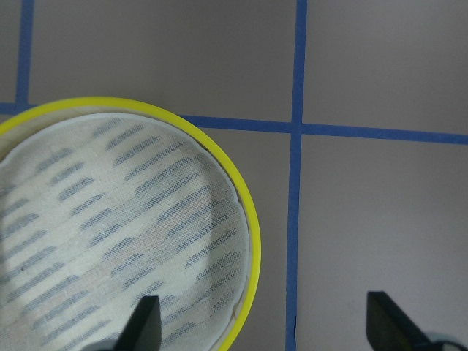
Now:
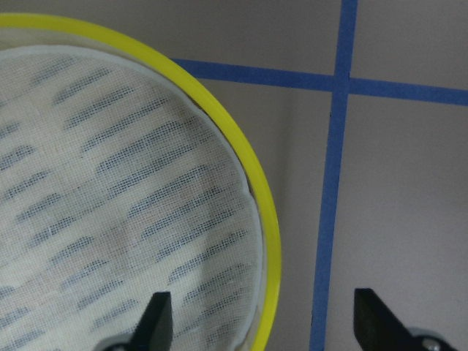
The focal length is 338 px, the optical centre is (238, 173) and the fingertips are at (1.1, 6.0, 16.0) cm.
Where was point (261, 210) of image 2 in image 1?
[247, 213]
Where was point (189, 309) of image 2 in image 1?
[200, 285]
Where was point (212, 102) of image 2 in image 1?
[211, 143]
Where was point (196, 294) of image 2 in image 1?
[205, 274]
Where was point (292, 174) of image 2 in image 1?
[267, 190]
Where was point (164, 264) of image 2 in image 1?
[183, 254]
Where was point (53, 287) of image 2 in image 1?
[106, 274]
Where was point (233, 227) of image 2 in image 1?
[228, 226]
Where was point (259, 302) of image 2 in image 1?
[248, 273]
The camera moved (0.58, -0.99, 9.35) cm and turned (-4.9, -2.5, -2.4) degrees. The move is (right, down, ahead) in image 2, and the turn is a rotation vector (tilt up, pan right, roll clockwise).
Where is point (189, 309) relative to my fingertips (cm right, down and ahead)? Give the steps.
Same point in image 1: (200, 285)
Lens distortion: small
Without the rotation = (200, 285) rotated by (4.9, 2.5, 2.4) degrees = (212, 252)
Disparity in y = 252 − 309 = -57 px
Pixels from centre = 252 − 173 = 79 px
Depth = (focal length × move down − pixels from centre × move ahead) ÷ disparity = (338 × (-0.99) − 79 × 9.35) ÷ (-57) = (-334.62 − 738.65) ÷ (-57) = -1073.27 ÷ (-57) = 18.8 cm
Right of the camera = (x − centre x) × depth ÷ focal length = (189 − 238) × 18.8 ÷ 338 = -2.7 cm
Down from the camera = (y − centre y) × depth ÷ focal length = (309 − 173) × 18.8 ÷ 338 = 7.6 cm
From the fingertips = (right, down, depth) − fingertips = (-2.7, 7.6, 18.8) − (1.1, 6.0, 16.0) = (-3.8, 1.6, 2.8) cm
Would the fingertips close on that exact spot? no
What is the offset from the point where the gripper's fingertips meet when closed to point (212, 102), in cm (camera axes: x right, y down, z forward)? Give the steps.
Same point in image 1: (211, 143)
Lens distortion: small, but the parallax is too slight for a reliable depth
Depth by eye ≈ 15.0 cm
Right of the camera = (x − centre x) × depth ÷ focal length = (212 − 238) × 15.0 ÷ 338 = -1.2 cm
Down from the camera = (y − centre y) × depth ÷ focal length = (102 − 173) × 15.0 ÷ 338 = -3.2 cm
From the fingertips = (right, down, depth) − fingertips = (-1.2, -3.2, 15.0) − (1.1, 6.0, 16.0) = (-2.3, -9.2, -1.0) cm
Would the fingertips close on that exact spot? no
